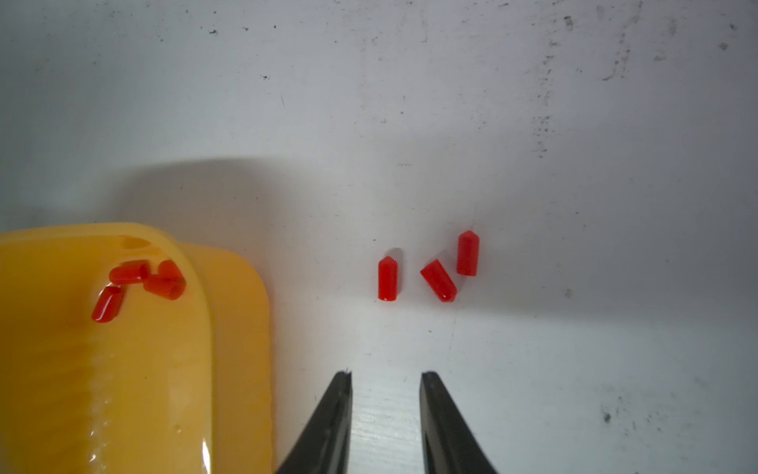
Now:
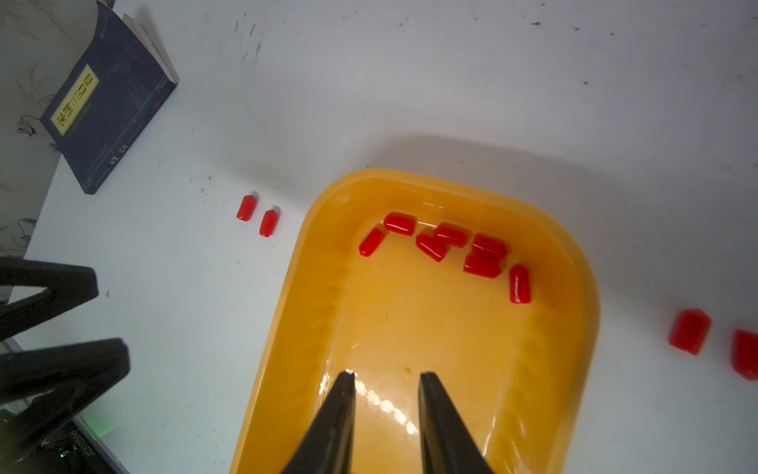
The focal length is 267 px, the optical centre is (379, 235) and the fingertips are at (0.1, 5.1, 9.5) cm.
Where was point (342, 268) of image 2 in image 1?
[83, 345]
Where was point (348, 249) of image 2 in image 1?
[84, 321]
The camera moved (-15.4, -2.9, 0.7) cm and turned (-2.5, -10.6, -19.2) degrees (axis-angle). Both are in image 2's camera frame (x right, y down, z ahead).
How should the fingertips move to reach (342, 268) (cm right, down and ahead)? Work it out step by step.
Match in image 1: (83, 345)
Lens distortion: small
With the camera's turn undone = (83, 345) rotated by (2.5, 10.6, 19.2) degrees = (163, 237)
Parallax in x = 163 - 342 = -179 px
Pixels from centre = 163 - 379 = -216 px
Depth = (focal length × move right - pixels from centre × move ahead) / parallax = (267 × (-15.4) - (-216) × 0.7) / (-179) = (-4111.8 - (-151.2)) / (-179) = -3960.6 / (-179) = 22.1 cm
Right of the camera = (x - centre x) × depth / focal length = (342 - 379) × 22.1 / 267 = -3.1 cm
Down from the camera = (y - centre y) × depth / focal length = (268 - 235) × 22.1 / 267 = 2.7 cm
Offset = (right, down, depth) - fingertips = (-3.1, 2.7, 22.1) - (0.1, 5.1, 9.5) = (-3.2, -2.4, 12.6) cm
Between the fingers? no
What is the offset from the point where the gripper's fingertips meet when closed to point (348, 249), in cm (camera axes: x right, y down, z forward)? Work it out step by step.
Match in image 1: (84, 321)
Lens distortion: small
With the camera's turn undone = (84, 321) rotated by (2.5, 10.6, 19.2) degrees = (169, 219)
Parallax in x = 169 - 348 = -179 px
Pixels from centre = 169 - 379 = -210 px
Depth = (focal length × move right - pixels from centre × move ahead) / parallax = (267 × (-15.4) - (-210) × 0.7) / (-179) = (-4111.8 - (-147)) / (-179) = -3964.8 / (-179) = 22.1 cm
Right of the camera = (x - centre x) × depth / focal length = (348 - 379) × 22.1 / 267 = -2.6 cm
Down from the camera = (y - centre y) × depth / focal length = (249 - 235) × 22.1 / 267 = 1.2 cm
Offset = (right, down, depth) - fingertips = (-2.6, 1.2, 22.1) - (0.1, 5.1, 9.5) = (-2.7, -3.9, 12.6) cm
Between the fingers? no
